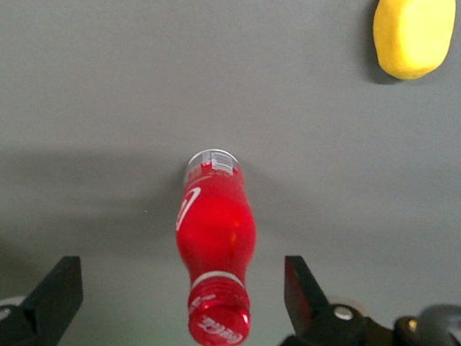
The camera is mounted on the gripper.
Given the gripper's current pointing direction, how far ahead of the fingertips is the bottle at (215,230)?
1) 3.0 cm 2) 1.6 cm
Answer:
1
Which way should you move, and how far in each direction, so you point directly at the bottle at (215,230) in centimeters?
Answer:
right: 1.8 cm; up: 0.4 cm
